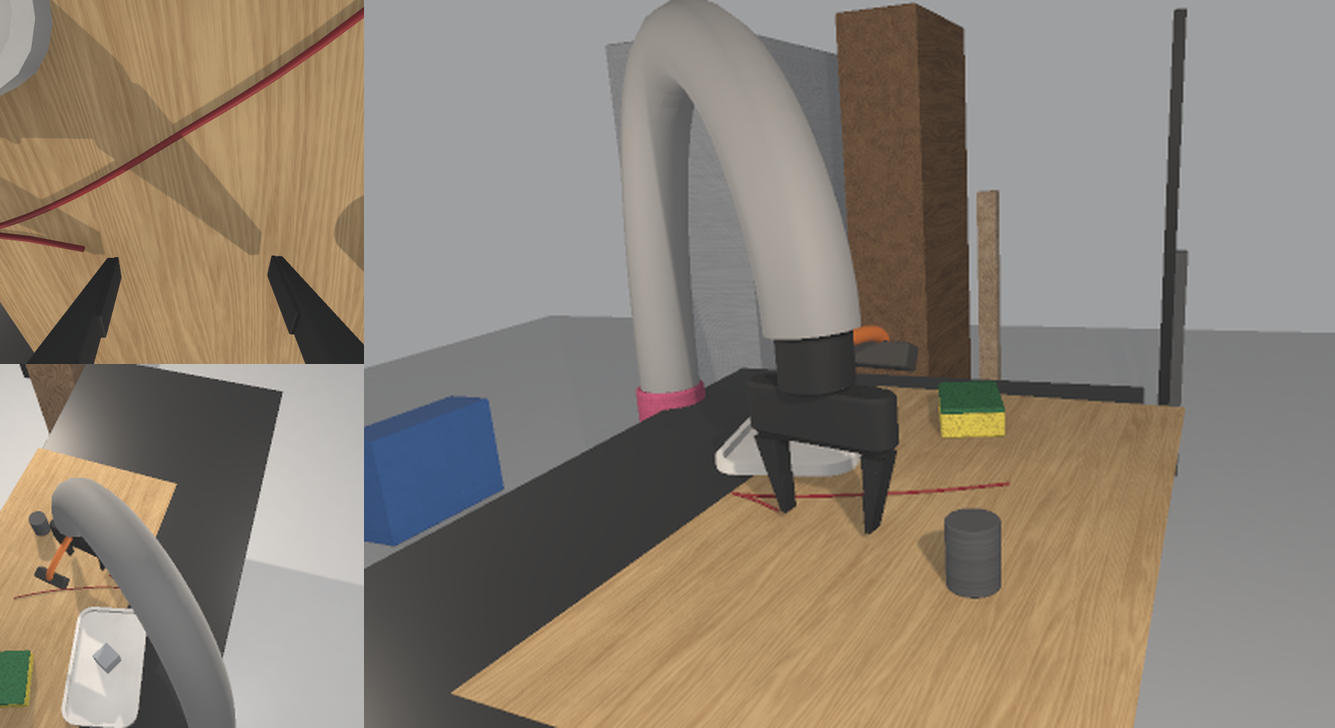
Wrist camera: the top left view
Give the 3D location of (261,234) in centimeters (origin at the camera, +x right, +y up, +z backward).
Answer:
(4.3, -2.8, -13.7)

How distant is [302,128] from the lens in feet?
0.367

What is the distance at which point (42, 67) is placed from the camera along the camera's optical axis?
10.2 cm

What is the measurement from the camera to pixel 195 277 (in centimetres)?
15.1

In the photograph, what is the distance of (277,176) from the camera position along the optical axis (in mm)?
122

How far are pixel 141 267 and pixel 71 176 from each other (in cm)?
6.5

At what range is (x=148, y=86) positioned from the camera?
0.344 feet

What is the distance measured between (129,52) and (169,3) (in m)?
0.023

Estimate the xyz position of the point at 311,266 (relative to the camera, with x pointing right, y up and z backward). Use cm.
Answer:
(7.6, -5.0, -14.7)

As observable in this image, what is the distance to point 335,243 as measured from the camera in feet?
0.458

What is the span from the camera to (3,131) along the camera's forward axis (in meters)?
0.114

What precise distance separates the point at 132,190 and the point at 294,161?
7.9 cm

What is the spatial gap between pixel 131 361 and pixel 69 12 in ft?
0.704

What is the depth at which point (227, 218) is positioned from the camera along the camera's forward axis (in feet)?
0.436

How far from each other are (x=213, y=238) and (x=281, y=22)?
103mm

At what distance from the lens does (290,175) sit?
12.2 cm

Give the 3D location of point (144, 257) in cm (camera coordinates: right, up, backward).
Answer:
(-2.1, -4.3, -14.4)
